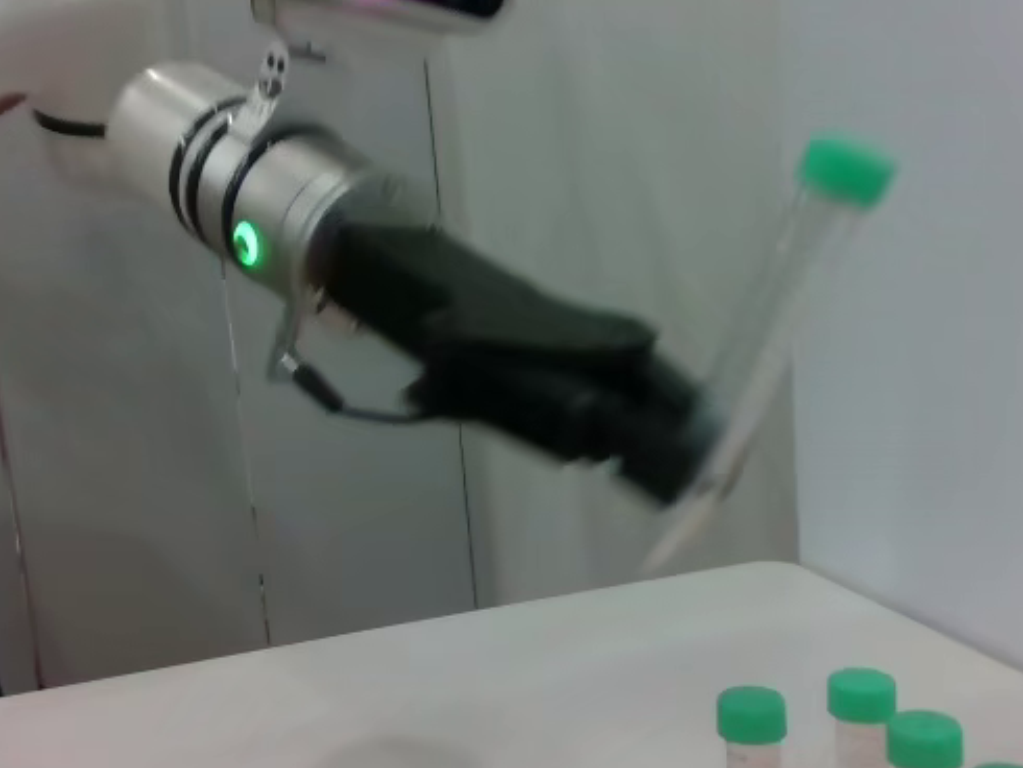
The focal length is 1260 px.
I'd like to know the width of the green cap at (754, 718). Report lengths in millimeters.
about 21 mm
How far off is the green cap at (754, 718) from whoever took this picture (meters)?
about 0.40 m
